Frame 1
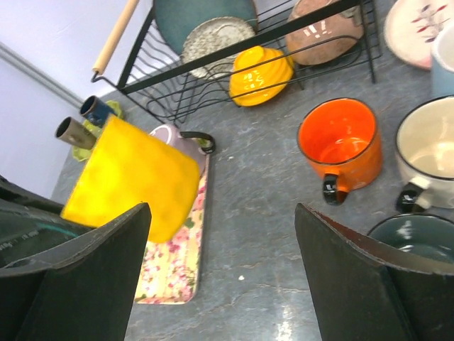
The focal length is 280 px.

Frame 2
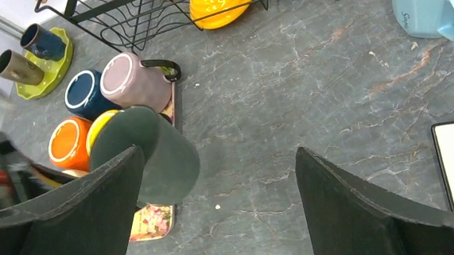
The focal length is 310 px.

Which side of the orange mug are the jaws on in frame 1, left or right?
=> left
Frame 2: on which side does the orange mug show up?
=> left
